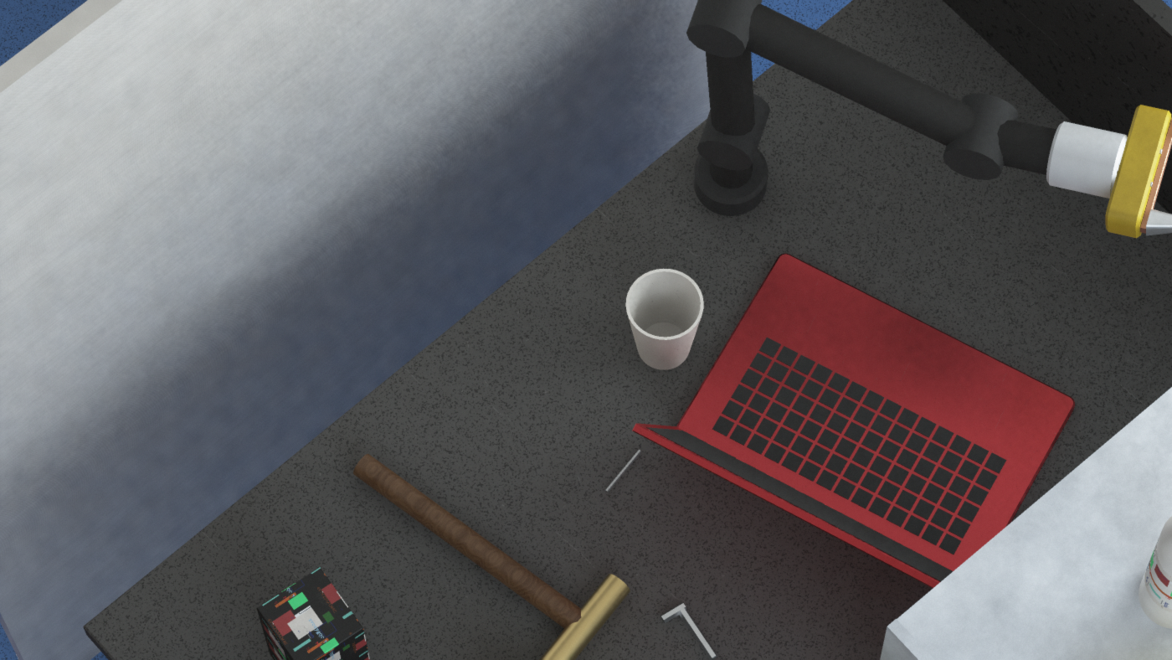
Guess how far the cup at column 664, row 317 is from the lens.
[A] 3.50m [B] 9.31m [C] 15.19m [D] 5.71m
A
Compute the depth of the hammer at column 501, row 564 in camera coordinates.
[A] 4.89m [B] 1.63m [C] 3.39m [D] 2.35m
C
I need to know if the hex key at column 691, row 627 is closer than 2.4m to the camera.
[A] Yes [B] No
B
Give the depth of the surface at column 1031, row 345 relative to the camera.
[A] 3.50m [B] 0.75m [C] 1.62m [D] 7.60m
A
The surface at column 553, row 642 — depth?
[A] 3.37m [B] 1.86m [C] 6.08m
A
